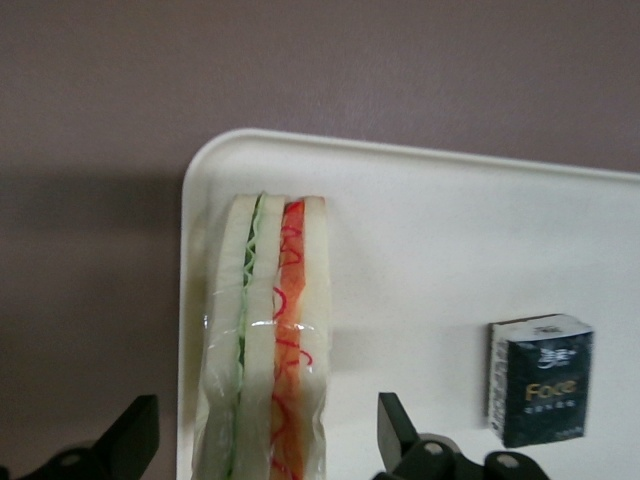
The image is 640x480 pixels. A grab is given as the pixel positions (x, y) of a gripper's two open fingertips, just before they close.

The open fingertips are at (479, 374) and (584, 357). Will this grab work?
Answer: Yes

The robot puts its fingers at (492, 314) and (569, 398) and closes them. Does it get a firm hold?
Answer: No

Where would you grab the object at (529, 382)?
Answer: [[467, 385], [593, 370]]

